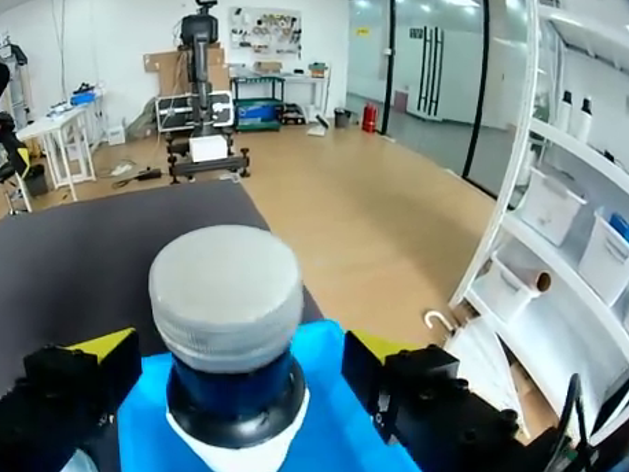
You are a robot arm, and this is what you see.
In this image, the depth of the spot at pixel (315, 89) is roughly 4.3 metres.
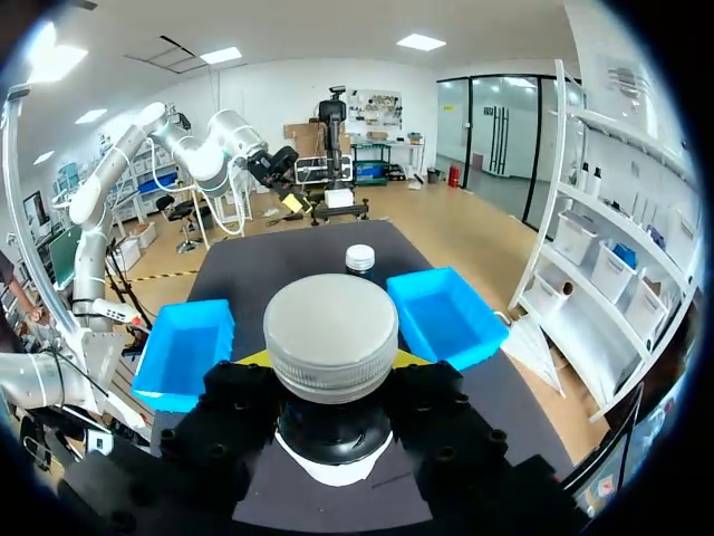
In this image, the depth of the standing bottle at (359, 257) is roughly 0.3 metres.
